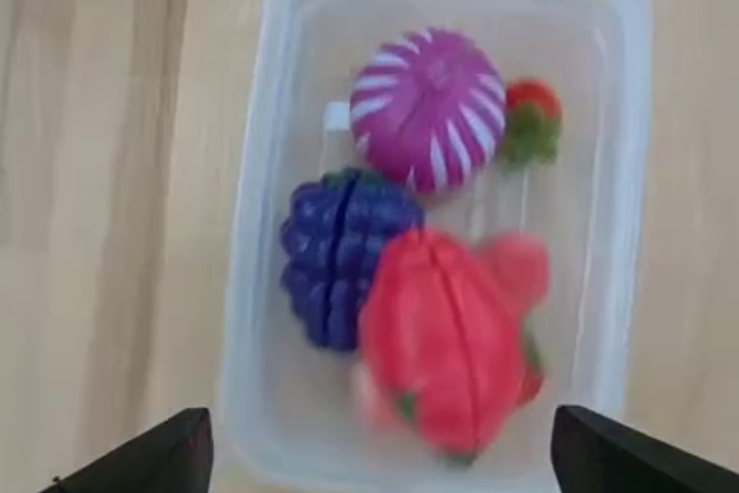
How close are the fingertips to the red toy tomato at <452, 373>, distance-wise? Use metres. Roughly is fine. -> 0.07 m.
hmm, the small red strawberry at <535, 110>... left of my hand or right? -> Right.
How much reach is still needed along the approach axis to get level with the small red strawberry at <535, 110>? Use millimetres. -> 135 mm.
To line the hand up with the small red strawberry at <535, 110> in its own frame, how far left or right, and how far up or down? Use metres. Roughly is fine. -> 0.07 m right, 0.05 m up.
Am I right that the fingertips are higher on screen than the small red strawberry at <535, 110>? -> No.
